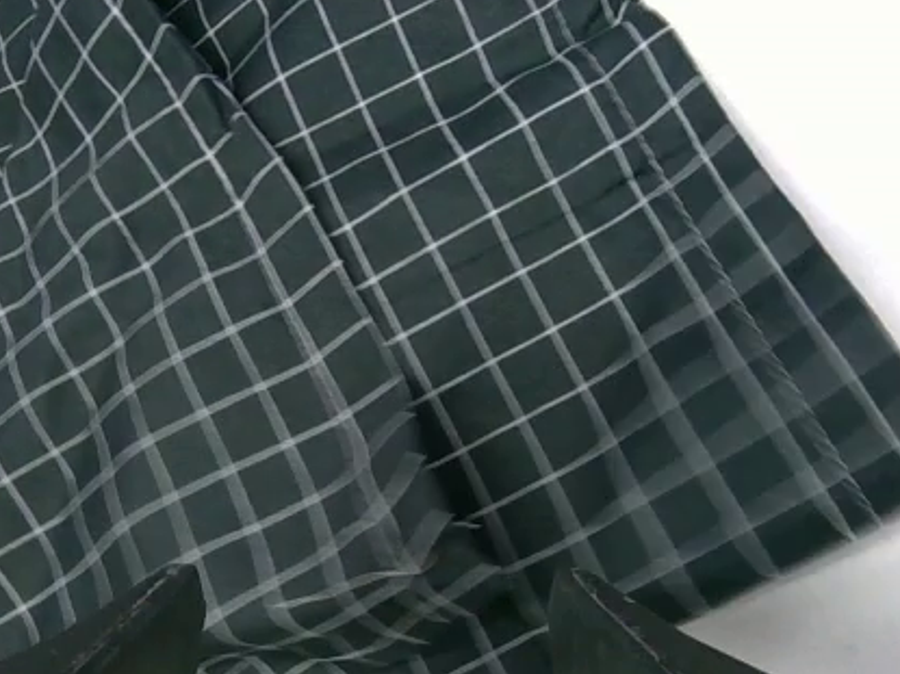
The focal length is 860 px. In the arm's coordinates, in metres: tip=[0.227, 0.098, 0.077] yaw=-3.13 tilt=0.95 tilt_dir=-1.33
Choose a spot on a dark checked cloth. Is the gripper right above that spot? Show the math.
Dark checked cloth: pixel (363, 284)
Spot straight below the gripper: (456, 564)
Offset right in the image ≈ -0.025 m
Offset up in the image ≈ 0.073 m
Image right, in the arm's axes = (cos(yaw), sin(yaw)) = (cos(-3.13), sin(-3.13)) = (-1.000, -0.012)
Image up, in the arm's axes = (-sin(yaw), cos(yaw)) = (0.012, -1.000)
Move = offset right · image right + offset up · image up = -0.025 · (-1.000, -0.012) + 0.073 · (0.012, -1.000) = (0.026, -0.073) m
Target = tip + move = (0.227, 0.098) + (0.026, -0.073) = (0.253, 0.025) m
Distance to move = √(0.026² + (-0.073)²) = 0.077 m
Lined up (within 0.02 m)? 0.077 ≥ 0.02, so no
